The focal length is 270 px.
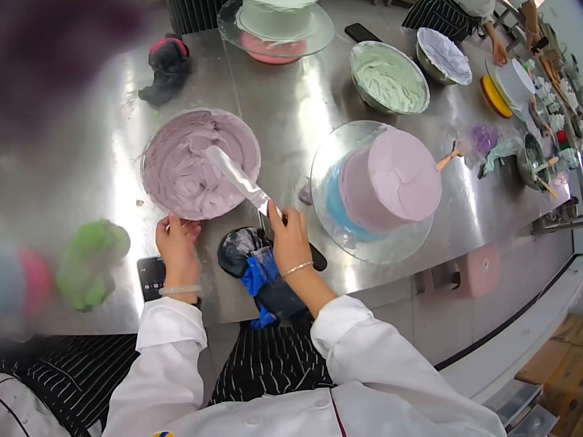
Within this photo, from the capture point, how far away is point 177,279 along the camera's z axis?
0.37 m

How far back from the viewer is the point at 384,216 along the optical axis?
50.6 cm

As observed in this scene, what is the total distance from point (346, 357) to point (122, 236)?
508 mm

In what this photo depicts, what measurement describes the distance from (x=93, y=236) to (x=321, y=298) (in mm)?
508

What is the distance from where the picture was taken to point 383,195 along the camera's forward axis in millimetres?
399

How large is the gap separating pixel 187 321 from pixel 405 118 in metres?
0.75

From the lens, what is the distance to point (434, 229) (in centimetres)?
63.6

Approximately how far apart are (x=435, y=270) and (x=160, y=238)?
1.46 meters

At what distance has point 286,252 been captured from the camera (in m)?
0.44

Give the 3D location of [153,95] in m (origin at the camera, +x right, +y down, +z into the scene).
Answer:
(-0.314, -0.300, 0.518)

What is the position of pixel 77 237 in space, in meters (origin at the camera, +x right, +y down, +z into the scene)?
(-0.488, 0.042, 0.466)

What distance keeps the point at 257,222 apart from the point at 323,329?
273 mm

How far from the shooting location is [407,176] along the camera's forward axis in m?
0.41

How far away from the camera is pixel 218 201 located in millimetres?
474

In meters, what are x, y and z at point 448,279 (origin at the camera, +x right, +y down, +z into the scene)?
(1.051, 0.380, 1.488)

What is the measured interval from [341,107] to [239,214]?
0.43 metres

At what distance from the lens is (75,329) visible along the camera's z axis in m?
0.44

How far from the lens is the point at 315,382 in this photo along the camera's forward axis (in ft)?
1.45
